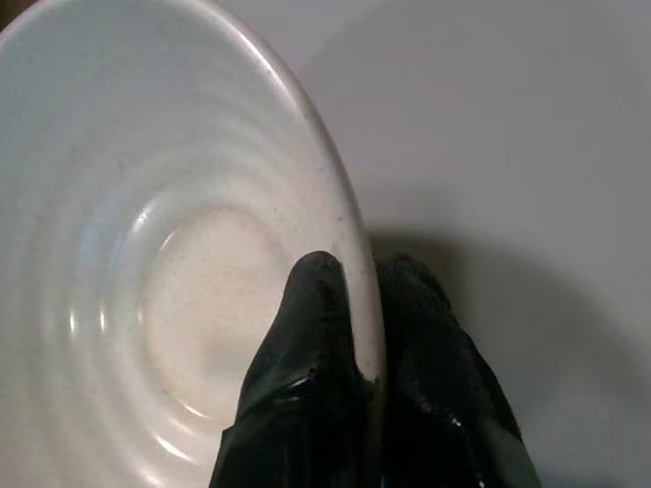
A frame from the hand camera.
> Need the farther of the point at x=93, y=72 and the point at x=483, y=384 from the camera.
Out of the point at x=93, y=72 and the point at x=483, y=384, the one further from the camera is the point at x=93, y=72.
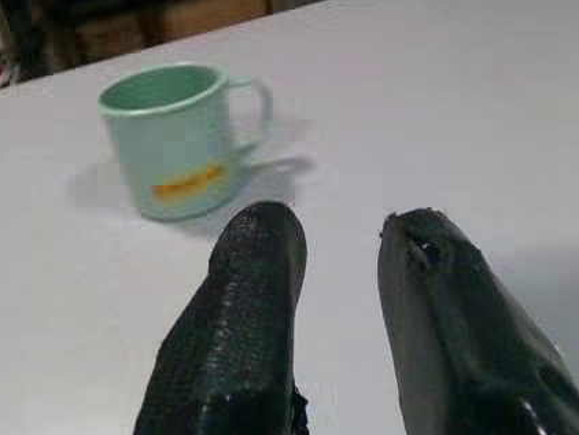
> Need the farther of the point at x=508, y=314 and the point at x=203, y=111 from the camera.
Out of the point at x=508, y=314 and the point at x=203, y=111, the one further from the camera is the point at x=203, y=111.
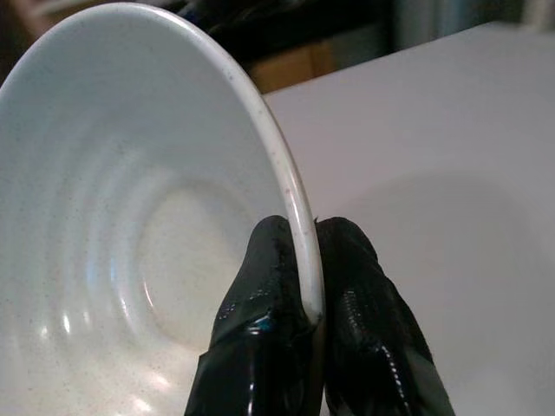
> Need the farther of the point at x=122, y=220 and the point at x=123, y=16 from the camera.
Out of the point at x=122, y=220 and the point at x=123, y=16, the one further from the camera is the point at x=122, y=220.
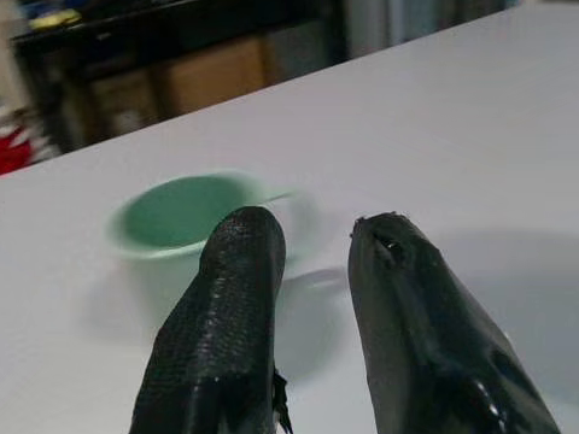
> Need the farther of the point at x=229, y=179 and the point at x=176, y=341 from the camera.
Out of the point at x=229, y=179 and the point at x=176, y=341, the one further from the camera is the point at x=229, y=179.
